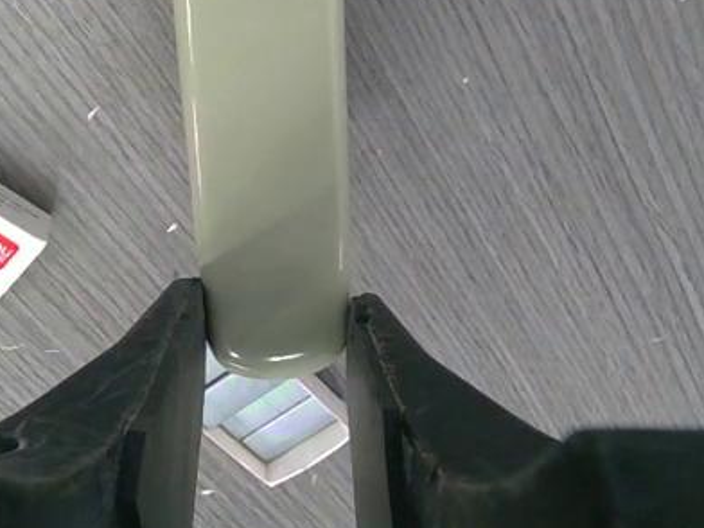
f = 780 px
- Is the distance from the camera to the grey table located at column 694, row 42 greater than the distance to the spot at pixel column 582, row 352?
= no
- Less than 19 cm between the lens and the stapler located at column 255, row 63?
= yes
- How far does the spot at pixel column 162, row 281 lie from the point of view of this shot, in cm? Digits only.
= 20
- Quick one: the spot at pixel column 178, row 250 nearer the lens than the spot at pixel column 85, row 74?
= no
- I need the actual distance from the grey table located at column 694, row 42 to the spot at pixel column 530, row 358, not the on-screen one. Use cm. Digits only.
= 10
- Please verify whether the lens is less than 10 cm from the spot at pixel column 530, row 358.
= no
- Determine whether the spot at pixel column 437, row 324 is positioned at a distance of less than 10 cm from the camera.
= no
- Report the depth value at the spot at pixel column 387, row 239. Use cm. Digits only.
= 20
